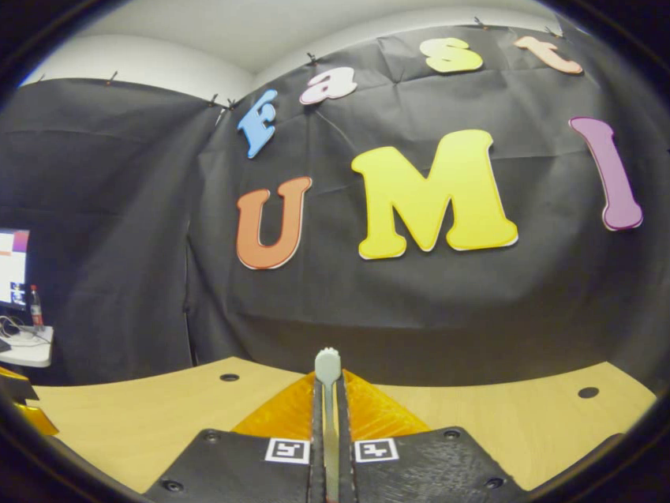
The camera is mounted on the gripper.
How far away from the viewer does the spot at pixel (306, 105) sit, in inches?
Approx. 31.6 in
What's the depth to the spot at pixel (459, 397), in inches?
Approx. 15.8 in
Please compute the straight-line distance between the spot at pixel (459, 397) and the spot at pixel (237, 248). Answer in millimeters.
Approx. 814 mm
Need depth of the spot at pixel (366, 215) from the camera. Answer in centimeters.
Approx. 59.5 cm
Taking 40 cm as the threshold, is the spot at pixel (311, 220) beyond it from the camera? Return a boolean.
True
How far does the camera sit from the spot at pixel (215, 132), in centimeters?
Approx. 111.3 cm
